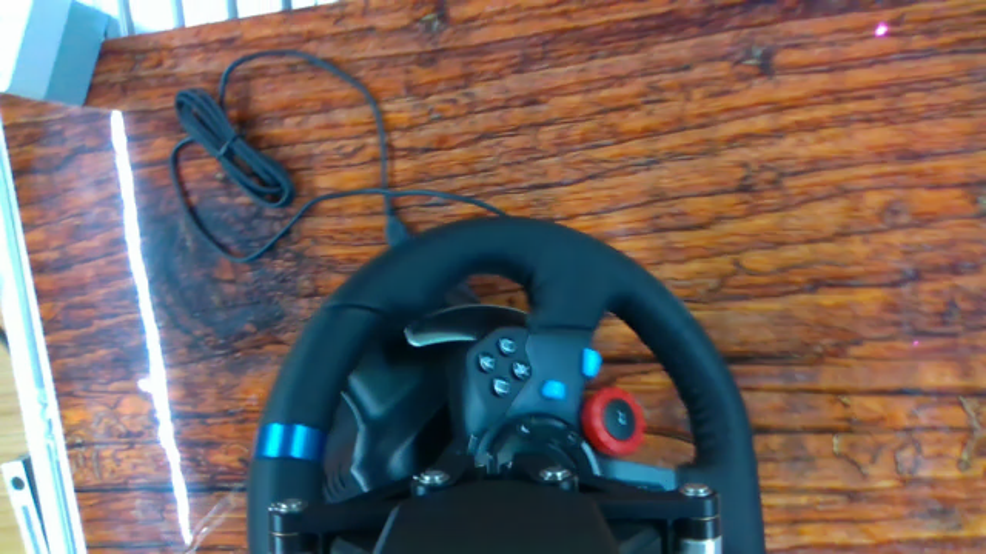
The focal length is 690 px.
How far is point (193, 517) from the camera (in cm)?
55.3
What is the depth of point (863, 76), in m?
0.453
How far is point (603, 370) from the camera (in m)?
0.498
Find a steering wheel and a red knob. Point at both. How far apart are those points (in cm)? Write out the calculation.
Steering wheel: pixel (583, 282), depth ≈ 37.4 cm
Red knob: pixel (613, 423), depth ≈ 36.3 cm
Gap across the image ≈ 7.6 cm
Depth gap = 37.4 - 36.3 = 1.1 cm
Total distance = sqrt(gap across the image^2 + depth gap^2) = sqrt(7.6^2 + 1.1^2) = 7.7 cm
